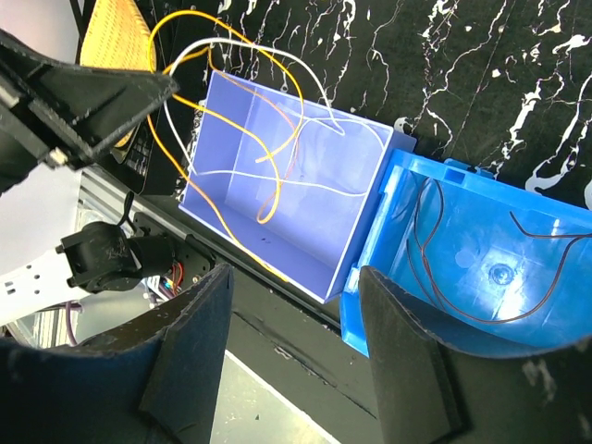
For point (129, 232) versus point (150, 42), the deeper object is point (129, 232).
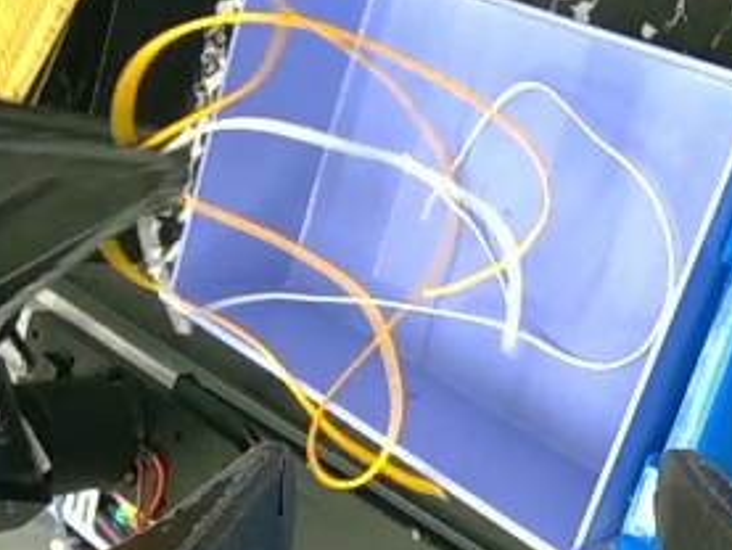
For point (122, 133) versus point (358, 231), the deeper object is point (358, 231).
